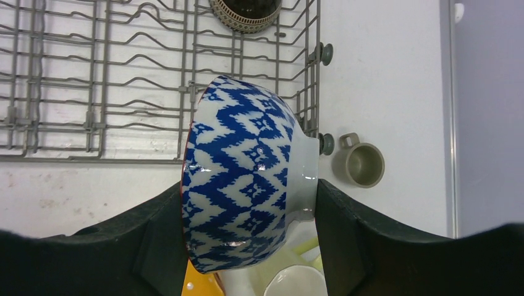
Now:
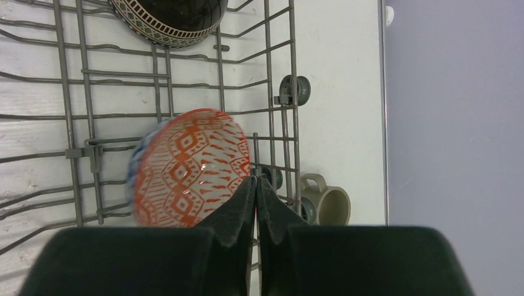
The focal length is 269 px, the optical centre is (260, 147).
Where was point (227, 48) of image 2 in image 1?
[283, 34]
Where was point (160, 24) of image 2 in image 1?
[236, 16]
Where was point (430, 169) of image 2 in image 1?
[504, 159]
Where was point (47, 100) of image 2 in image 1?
[174, 60]
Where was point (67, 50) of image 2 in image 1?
[187, 34]
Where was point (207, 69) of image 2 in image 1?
[269, 49]
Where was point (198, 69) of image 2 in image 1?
[262, 48]
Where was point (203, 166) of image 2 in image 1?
hidden
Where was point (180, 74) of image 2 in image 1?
[249, 50]
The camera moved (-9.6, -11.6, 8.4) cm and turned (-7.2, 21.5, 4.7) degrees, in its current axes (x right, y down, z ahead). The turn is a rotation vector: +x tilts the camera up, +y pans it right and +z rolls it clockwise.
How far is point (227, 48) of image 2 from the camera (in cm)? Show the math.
Same point in image 1: (283, 34)
Lens distortion: small
Without the rotation = (283, 34) rotated by (7.2, -21.5, -4.7) degrees = (166, -13)
Disparity in x = 166 - 227 = -61 px
Pixels from centre = 166 - 260 = -94 px
Depth = (focal length · move right - pixels from centre · move ahead) / disparity = (269 · (-9.6) - (-94) · 8.4) / (-61) = (-2582.4 - (-789.6)) / (-61) = -1792.8 / (-61) = 29.4 cm
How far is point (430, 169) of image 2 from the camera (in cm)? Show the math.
Same point in image 1: (504, 159)
Lens distortion: small
Without the rotation = (504, 159) rotated by (7.2, -21.5, -4.7) degrees = (361, 113)
Disparity in x = 361 - 430 = -69 px
Pixels from centre = 361 - 260 = 101 px
Depth = (focal length · move right - pixels from centre · move ahead) / disparity = (269 · (-9.6) - 101 · 8.4) / (-69) = (-2582.4 - 848.4) / (-69) = -3430.8 / (-69) = 49.7 cm
